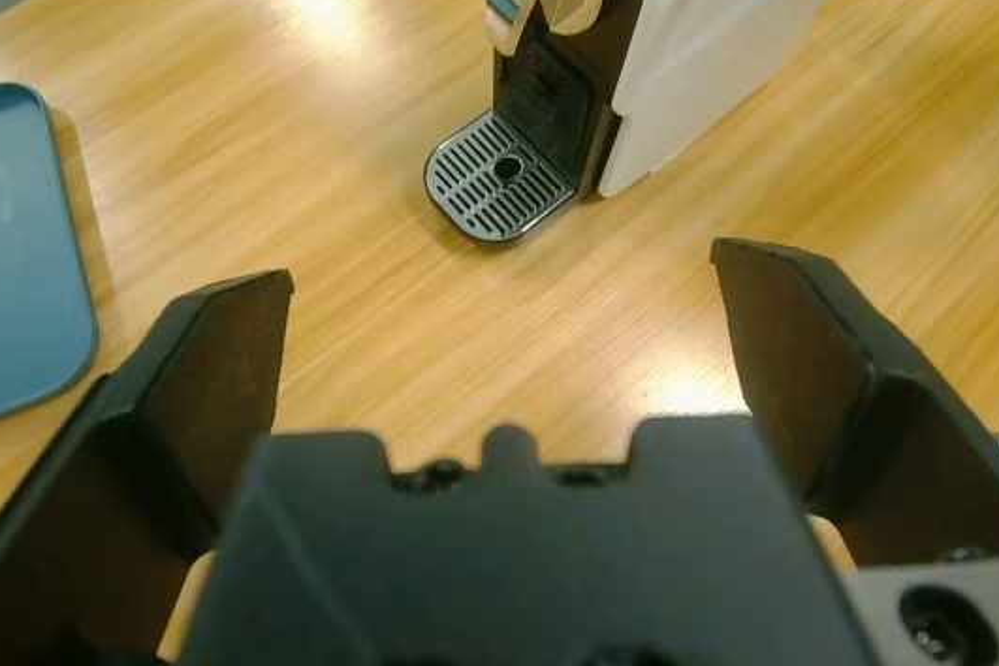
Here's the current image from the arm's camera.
* **the metal drip tray distance to camera:** 14.3 inches
* **the metal drip tray est. width:** 3.3 inches
